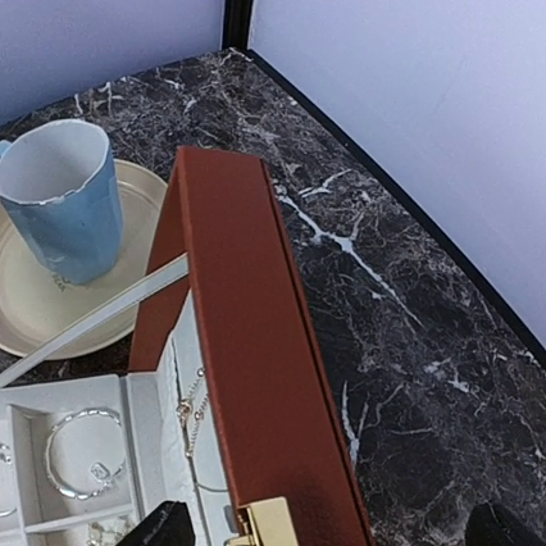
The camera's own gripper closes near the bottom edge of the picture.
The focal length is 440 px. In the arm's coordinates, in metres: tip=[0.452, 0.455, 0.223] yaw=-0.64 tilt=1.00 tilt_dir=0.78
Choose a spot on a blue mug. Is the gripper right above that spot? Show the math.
Blue mug: at (54, 174)
Spot straight below the gripper: (330, 525)
Gap right in the picture ≈ -0.184 m
Gap up in the picture ≈ 0.223 m
Picture right, in the arm's axes = (cos(yaw), sin(yaw)) = (cos(-0.64), sin(-0.64)) = (0.802, -0.597)
Picture up, in the arm's axes = (-sin(yaw), cos(yaw)) = (0.597, 0.802)
Move = gap right · picture right + gap up · picture up = -0.184 · (0.802, -0.597) + 0.223 · (0.597, 0.802) = (-0.014, 0.289) m
Target = tip + move = (0.452, 0.455) + (-0.014, 0.289) = (0.438, 0.744) m
Length of the move = √((-0.014)² + 0.289²) = 0.289 m
Lined up (within 0.02 m)? 0.289 ≥ 0.02, so no
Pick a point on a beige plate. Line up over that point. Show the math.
Beige plate: at (21, 305)
Spot straight below the gripper: (330, 525)
Gap right in the picture ≈ -0.209 m
Gap up in the picture ≈ 0.146 m
Picture right, in the arm's axes = (cos(yaw), sin(yaw)) = (cos(-0.64), sin(-0.64)) = (0.802, -0.597)
Picture up, in the arm's axes = (-sin(yaw), cos(yaw)) = (0.597, 0.802)
Move = gap right · picture right + gap up · picture up = -0.209 · (0.802, -0.597) + 0.146 · (0.597, 0.802) = (-0.080, 0.242) m
Target = tip + move = (0.452, 0.455) + (-0.080, 0.242) = (0.372, 0.697) m
Length of the move = √((-0.080)² + 0.242²) = 0.255 m
Already lined up (within 0.02 m)? 0.255 ≥ 0.02, so no
